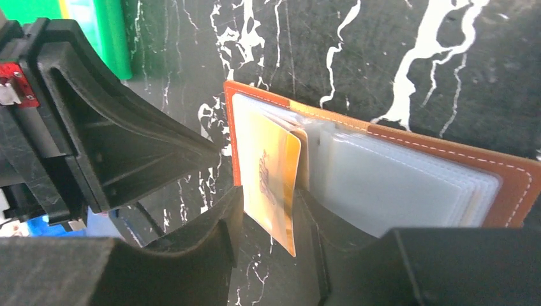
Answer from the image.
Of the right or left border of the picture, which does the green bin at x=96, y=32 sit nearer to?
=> Left
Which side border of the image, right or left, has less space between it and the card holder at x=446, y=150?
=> Right
